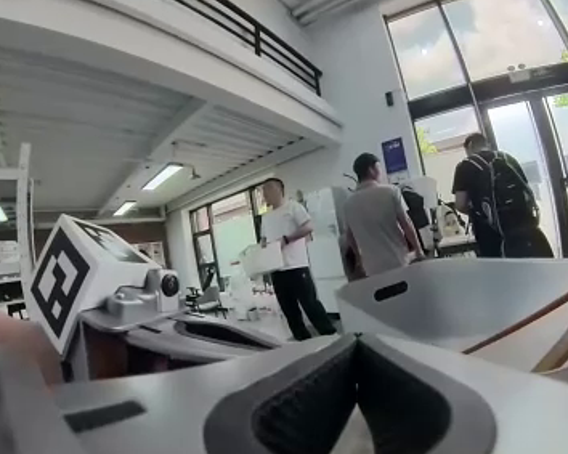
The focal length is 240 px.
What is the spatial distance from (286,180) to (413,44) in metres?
3.123

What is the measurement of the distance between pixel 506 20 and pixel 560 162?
7.743ft

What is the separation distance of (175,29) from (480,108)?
351.3 centimetres

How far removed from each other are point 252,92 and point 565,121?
12.635ft

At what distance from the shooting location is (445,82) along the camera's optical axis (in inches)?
101.18

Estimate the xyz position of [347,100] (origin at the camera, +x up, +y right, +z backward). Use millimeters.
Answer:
(1969, 891, -3366)

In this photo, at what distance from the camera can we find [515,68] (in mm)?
1831

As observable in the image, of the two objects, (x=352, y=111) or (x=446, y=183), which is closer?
(x=446, y=183)

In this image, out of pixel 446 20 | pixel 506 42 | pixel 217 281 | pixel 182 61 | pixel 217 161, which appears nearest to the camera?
pixel 182 61

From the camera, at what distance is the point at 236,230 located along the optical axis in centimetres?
543.8

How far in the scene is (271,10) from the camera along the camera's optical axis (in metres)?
3.059

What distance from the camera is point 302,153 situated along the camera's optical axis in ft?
12.816

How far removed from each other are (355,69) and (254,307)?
14.262 ft

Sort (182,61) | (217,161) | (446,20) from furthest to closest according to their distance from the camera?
1. (217,161)
2. (446,20)
3. (182,61)

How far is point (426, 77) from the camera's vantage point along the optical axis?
108.09 inches

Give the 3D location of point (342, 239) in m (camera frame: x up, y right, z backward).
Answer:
(-0.173, 0.752, -3.093)

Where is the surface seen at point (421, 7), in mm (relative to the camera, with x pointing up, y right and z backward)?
(3649, 1952, -2618)

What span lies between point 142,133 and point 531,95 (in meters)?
5.127

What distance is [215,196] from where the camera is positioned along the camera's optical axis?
5.627 meters

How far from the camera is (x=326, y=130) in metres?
3.166

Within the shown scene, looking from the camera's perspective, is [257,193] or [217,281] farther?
[217,281]

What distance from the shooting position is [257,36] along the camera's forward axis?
258.6 cm
